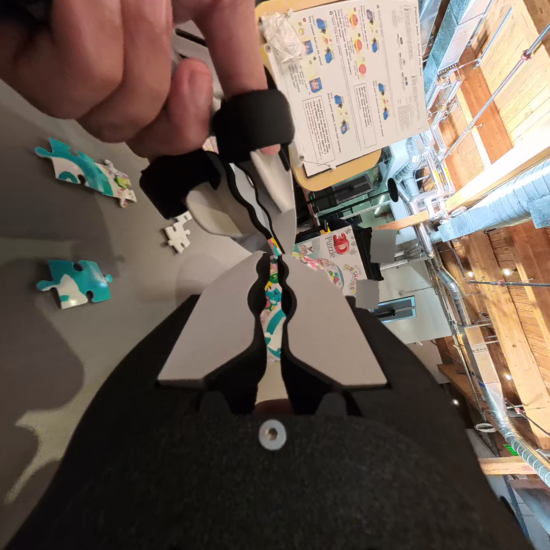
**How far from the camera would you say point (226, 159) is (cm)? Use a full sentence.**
In camera coordinates, point (226, 159) has a depth of 11.8 cm.

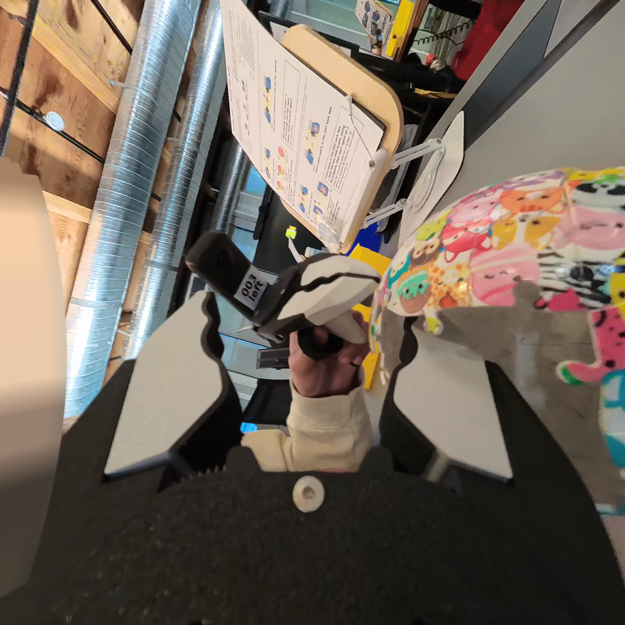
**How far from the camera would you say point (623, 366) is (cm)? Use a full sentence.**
In camera coordinates, point (623, 366) has a depth of 5.8 cm.

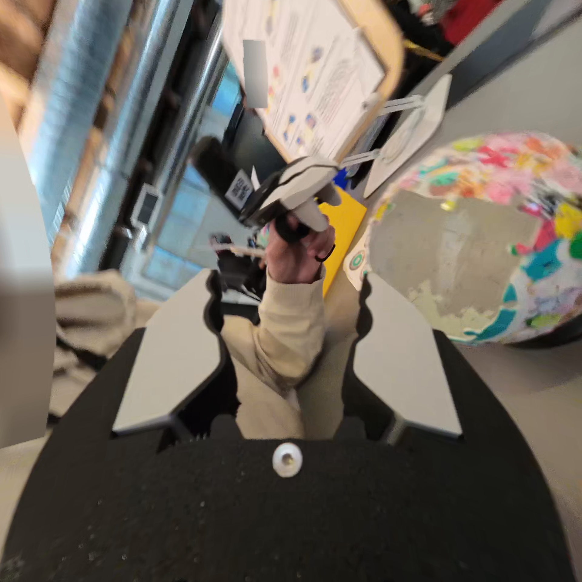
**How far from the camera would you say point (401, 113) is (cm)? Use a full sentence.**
In camera coordinates, point (401, 113) has a depth of 63.0 cm.

